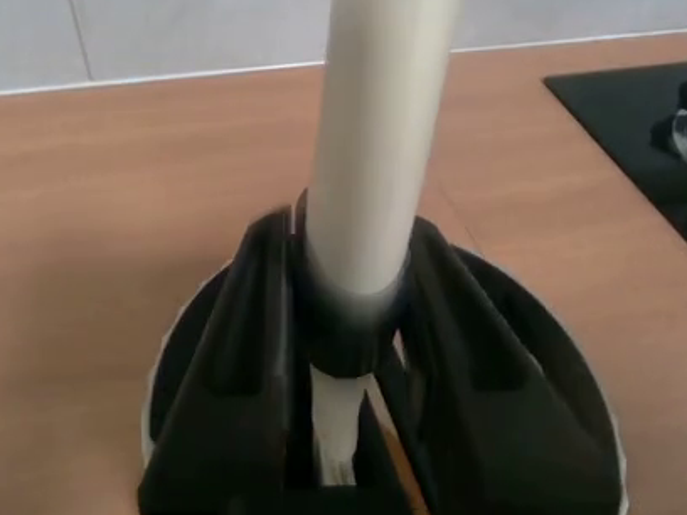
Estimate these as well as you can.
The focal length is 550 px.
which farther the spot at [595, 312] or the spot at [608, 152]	the spot at [608, 152]
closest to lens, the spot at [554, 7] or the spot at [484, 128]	the spot at [484, 128]
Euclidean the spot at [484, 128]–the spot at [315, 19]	22 cm
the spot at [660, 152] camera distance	60 cm
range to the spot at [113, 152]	48 cm
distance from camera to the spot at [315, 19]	60 cm
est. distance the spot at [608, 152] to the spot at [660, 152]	6 cm
